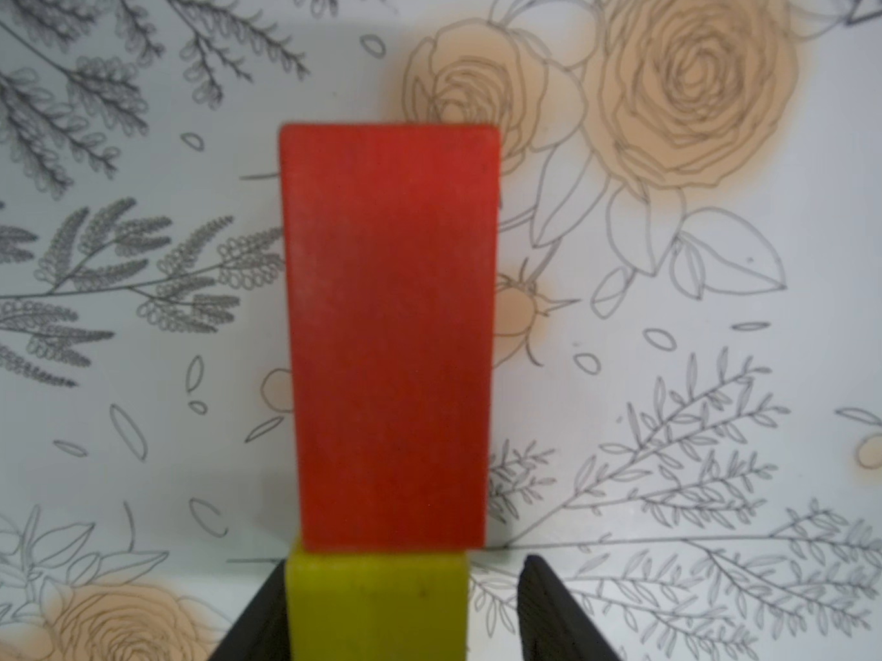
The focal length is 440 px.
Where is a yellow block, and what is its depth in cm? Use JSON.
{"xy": [377, 638], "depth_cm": 7.2}
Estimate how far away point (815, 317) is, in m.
0.091
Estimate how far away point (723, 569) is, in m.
0.104
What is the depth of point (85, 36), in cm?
7.9
